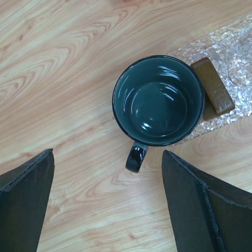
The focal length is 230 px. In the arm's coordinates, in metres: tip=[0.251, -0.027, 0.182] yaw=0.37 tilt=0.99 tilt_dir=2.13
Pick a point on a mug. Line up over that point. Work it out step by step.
Mug: pixel (158, 99)
Spot straight below the gripper: (130, 151)
Offset right in the image ~ 0.025 m
Offset up in the image ~ 0.067 m
Image right, in the arm's axes = (cos(yaw), sin(yaw)) = (cos(0.37), sin(0.37)) = (0.932, 0.362)
Image up, in the arm's axes = (-sin(yaw), cos(yaw)) = (-0.362, 0.932)
Move = offset right * image right + offset up * image up = 0.025 * (0.932, 0.362) + 0.067 * (-0.362, 0.932) = (-0.001, 0.071) m
Target = tip + move = (0.251, -0.027) + (-0.001, 0.071) = (0.250, 0.044) m
Length of the move = sqrt((-0.001)**2 + 0.071**2) = 0.071 m
Lined up already (within 0.02 m)? 0.071 >= 0.02, so no
